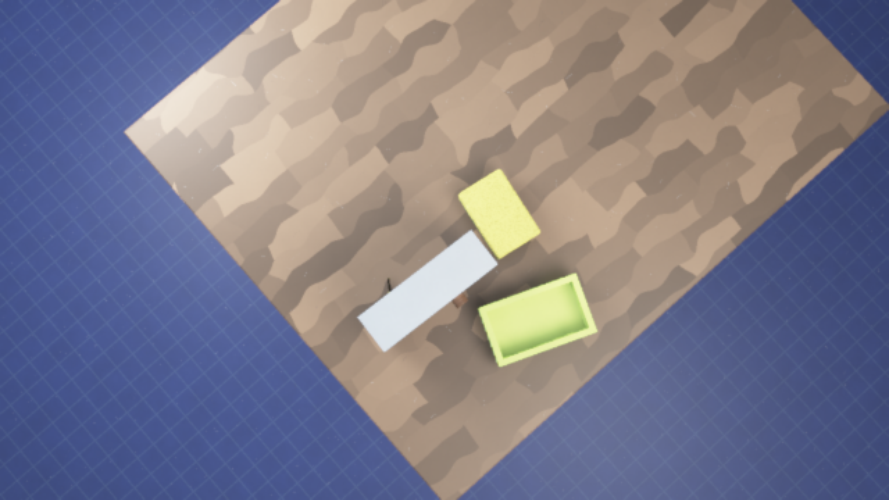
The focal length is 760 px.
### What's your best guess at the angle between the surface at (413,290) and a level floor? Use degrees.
0

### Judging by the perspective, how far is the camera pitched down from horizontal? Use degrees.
86

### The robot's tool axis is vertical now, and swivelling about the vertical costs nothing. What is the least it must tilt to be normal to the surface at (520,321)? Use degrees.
0

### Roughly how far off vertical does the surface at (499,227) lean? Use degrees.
90

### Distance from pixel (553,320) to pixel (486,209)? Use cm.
19.1

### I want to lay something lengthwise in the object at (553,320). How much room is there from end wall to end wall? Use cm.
13.2

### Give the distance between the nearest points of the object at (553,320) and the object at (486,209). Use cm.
5.8

